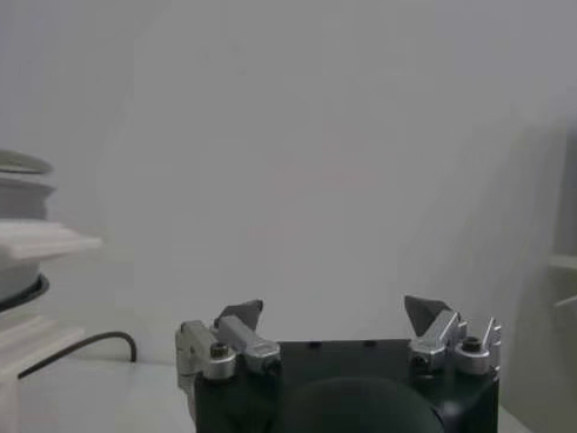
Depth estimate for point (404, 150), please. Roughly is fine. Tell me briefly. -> The distance from the camera to point (404, 150) is 0.56 meters.
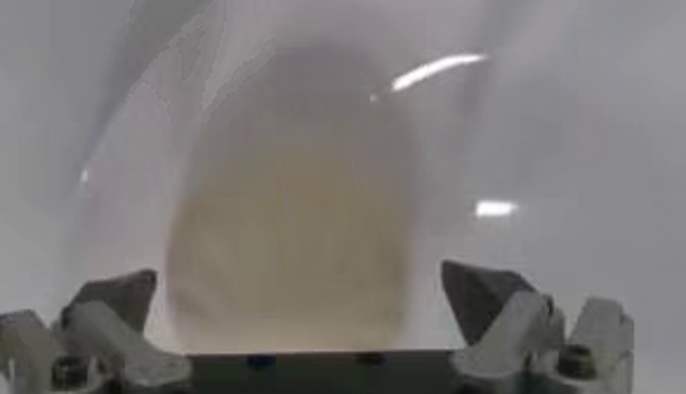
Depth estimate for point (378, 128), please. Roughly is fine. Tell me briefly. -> The distance from the camera to point (378, 128) is 0.26 meters.
